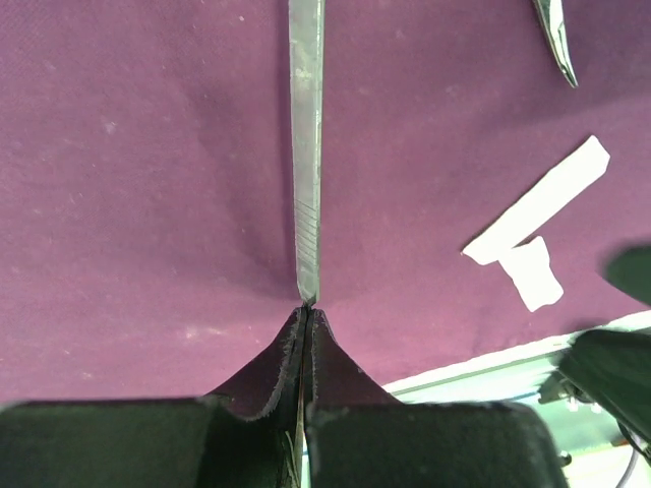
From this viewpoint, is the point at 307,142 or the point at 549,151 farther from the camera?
the point at 549,151

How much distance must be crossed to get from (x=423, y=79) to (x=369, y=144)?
26 millimetres

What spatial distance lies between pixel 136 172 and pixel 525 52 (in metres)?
0.123

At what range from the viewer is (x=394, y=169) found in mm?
142

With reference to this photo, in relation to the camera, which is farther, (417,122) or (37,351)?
(37,351)

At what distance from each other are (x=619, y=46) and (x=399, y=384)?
0.255m

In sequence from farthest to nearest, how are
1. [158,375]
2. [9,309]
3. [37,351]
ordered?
1. [158,375]
2. [37,351]
3. [9,309]

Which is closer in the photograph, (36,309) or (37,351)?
(36,309)

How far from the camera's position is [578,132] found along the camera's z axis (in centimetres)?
14.9

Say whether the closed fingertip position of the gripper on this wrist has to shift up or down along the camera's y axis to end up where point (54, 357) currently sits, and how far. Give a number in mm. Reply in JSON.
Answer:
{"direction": "down", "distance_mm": 27}

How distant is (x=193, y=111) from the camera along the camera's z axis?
0.360 feet

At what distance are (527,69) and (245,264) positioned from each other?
4.80 inches

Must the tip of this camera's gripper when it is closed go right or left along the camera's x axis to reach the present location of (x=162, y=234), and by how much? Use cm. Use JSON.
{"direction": "left", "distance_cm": 5.2}

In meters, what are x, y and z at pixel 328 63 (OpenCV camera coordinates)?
(-0.001, -0.050, 0.108)

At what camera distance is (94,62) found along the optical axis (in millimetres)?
95

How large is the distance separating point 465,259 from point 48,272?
0.178 m

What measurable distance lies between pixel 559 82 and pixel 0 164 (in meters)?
0.172

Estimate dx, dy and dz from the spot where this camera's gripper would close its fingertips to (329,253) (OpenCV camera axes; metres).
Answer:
(0.007, -0.022, 0.021)

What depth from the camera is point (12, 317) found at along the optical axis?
156 millimetres

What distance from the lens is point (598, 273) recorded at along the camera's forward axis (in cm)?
24.0

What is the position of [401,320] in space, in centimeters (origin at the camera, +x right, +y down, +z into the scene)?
(4.0, 4.2, 22.9)

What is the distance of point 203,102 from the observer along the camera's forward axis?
0.356 ft

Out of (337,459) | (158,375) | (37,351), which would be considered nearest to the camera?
(337,459)

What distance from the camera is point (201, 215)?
5.43 inches

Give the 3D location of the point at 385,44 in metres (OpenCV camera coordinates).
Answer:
(0.014, -0.056, 0.108)

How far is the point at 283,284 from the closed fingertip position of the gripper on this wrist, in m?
0.034

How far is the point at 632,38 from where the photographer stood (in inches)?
4.84
